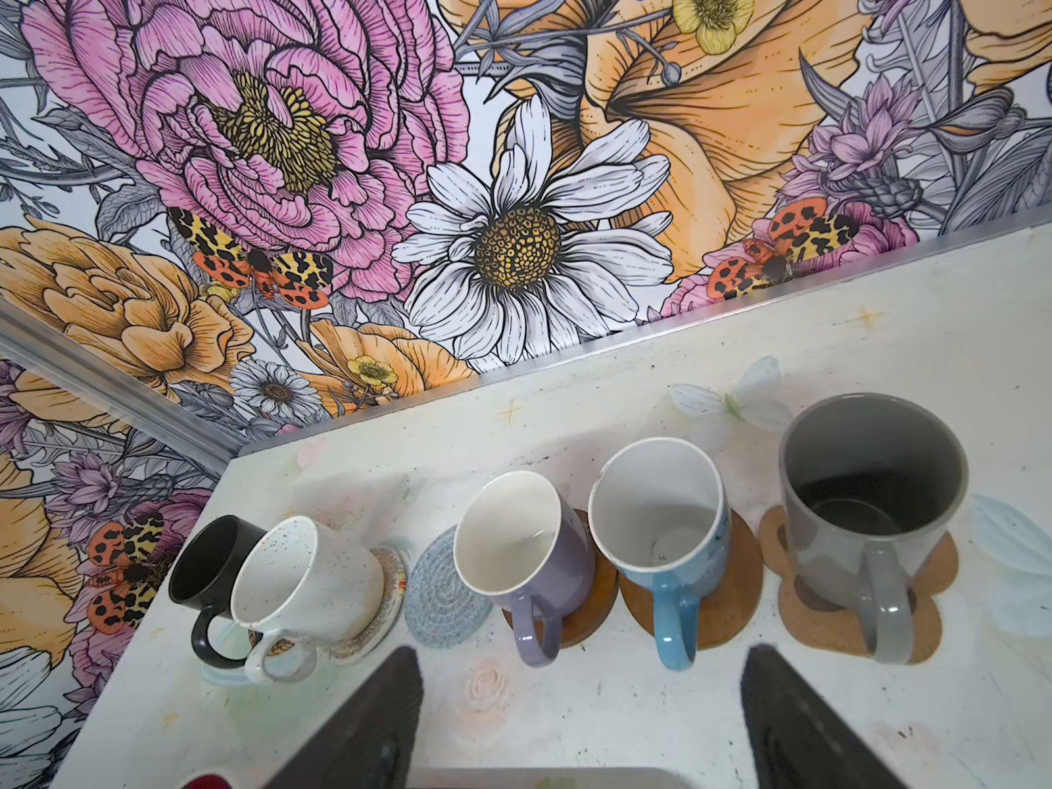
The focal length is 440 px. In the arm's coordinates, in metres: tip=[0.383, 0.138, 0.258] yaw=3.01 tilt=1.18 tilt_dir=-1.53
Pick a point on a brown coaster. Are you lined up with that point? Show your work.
Brown coaster: pixel (601, 600)
Where the gripper would land if lowered straight down: (729, 751)
Gap right in the image ~ -0.079 m
Gap up in the image ~ 0.094 m
Image right, in the arm's axes = (cos(yaw), sin(yaw)) = (cos(3.01), sin(3.01)) = (-0.991, 0.131)
Image up, in the arm's axes = (-sin(yaw), cos(yaw)) = (-0.131, -0.991)
Move = gap right * image right + gap up * image up = -0.079 * (-0.991, 0.131) + 0.094 * (-0.131, -0.991) = (0.066, -0.104) m
Goal = tip + move = (0.383, 0.138) + (0.066, -0.104) = (0.449, 0.034) m
Length of the move = sqrt(0.066**2 + (-0.104)**2) = 0.123 m
Lined up (within 0.02 m)? 0.123 >= 0.02, so no
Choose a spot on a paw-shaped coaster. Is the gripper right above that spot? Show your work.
Paw-shaped coaster: pixel (837, 632)
Where the gripper would land if lowered straight down: (729, 751)
Gap right in the image ~ 0.081 m
Gap up in the image ~ 0.056 m
Image right, in the arm's axes = (cos(yaw), sin(yaw)) = (cos(3.01), sin(3.01)) = (-0.991, 0.131)
Image up, in the arm's axes = (-sin(yaw), cos(yaw)) = (-0.131, -0.991)
Move = gap right * image right + gap up * image up = 0.081 * (-0.991, 0.131) + 0.056 * (-0.131, -0.991) = (-0.088, -0.045) m
Goal = tip + move = (0.383, 0.138) + (-0.088, -0.045) = (0.295, 0.093) m
Length of the move = sqrt((-0.088)**2 + (-0.045)**2) = 0.099 m
Lined up (within 0.02 m)? 0.099 >= 0.02, so no
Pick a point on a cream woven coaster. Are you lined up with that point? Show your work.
Cream woven coaster: pixel (392, 587)
Where the gripper would land if lowered straight down: (729, 751)
Gap right in the image ~ -0.300 m
Gap up in the image ~ 0.136 m
Image right, in the arm's axes = (cos(yaw), sin(yaw)) = (cos(3.01), sin(3.01)) = (-0.991, 0.131)
Image up, in the arm's axes = (-sin(yaw), cos(yaw)) = (-0.131, -0.991)
Move = gap right * image right + gap up * image up = -0.300 * (-0.991, 0.131) + 0.136 * (-0.131, -0.991) = (0.279, -0.174) m
Goal = tip + move = (0.383, 0.138) + (0.279, -0.174) = (0.662, -0.036) m
Length of the move = sqrt(0.279**2 + (-0.174)**2) = 0.329 m
Lined up (within 0.02 m)? 0.329 >= 0.02, so no
